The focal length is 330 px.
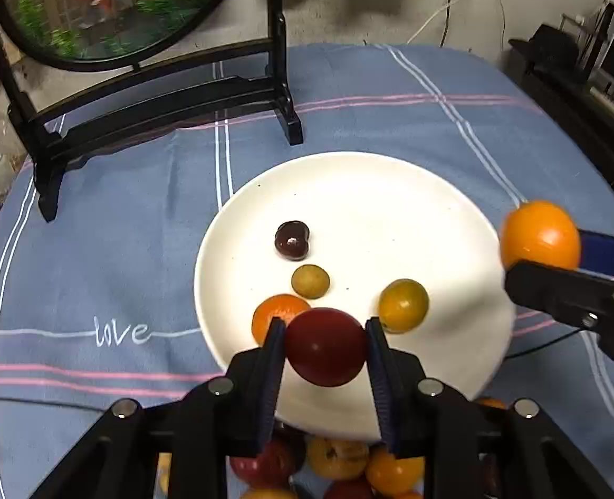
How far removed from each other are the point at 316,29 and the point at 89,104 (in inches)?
29.51

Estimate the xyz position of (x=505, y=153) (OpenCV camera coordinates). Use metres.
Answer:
(0.252, -0.122, 0.343)

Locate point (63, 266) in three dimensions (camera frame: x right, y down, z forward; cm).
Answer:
(-26.1, 2.0, 27.5)

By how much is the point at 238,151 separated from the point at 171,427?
1.120 ft

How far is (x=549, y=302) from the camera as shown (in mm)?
84

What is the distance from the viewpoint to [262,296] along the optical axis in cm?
25.3

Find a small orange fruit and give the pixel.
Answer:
(274, 312)

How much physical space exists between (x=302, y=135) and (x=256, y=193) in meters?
0.133

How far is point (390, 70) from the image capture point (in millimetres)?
444

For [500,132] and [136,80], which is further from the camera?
[500,132]

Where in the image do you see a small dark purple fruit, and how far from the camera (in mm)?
[293, 239], 260 mm

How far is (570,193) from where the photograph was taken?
0.310 m

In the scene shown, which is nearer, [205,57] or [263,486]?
[263,486]

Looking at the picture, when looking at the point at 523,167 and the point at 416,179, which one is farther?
the point at 523,167

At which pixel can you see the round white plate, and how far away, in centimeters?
[377,204], 30.3 centimeters

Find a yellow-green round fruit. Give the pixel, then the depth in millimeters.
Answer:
(403, 305), 213 millimeters

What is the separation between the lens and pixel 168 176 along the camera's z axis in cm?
33.7

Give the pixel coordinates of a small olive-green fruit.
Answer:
(309, 281)

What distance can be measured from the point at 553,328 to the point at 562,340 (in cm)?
1.6

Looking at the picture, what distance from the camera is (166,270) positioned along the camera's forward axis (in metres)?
0.273

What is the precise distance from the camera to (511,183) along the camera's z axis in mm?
317

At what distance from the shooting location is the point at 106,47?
0.256 meters

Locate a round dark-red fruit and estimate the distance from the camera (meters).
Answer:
[325,354], 0.109 meters
